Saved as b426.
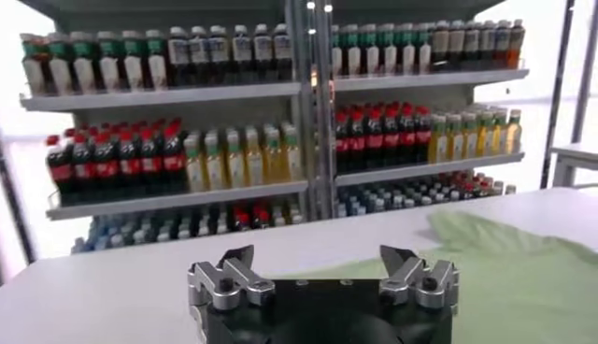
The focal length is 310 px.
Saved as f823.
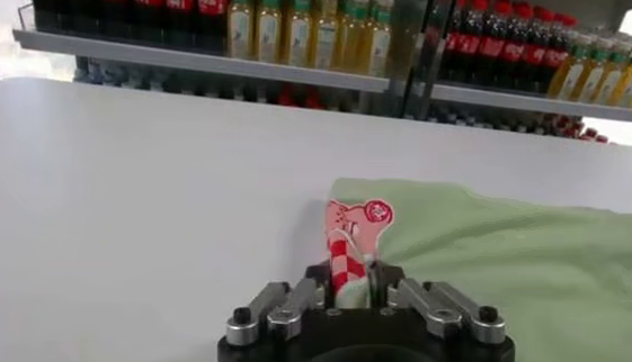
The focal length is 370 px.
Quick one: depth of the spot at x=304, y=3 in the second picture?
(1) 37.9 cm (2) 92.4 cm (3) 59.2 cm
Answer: (2) 92.4 cm
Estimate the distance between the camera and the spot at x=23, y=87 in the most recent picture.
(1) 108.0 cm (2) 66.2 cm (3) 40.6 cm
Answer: (3) 40.6 cm
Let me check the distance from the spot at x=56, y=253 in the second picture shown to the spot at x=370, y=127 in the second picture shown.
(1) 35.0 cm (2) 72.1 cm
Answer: (1) 35.0 cm
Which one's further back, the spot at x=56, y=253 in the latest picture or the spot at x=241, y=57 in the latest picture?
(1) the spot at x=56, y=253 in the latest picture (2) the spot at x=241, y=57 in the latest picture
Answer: (2) the spot at x=241, y=57 in the latest picture
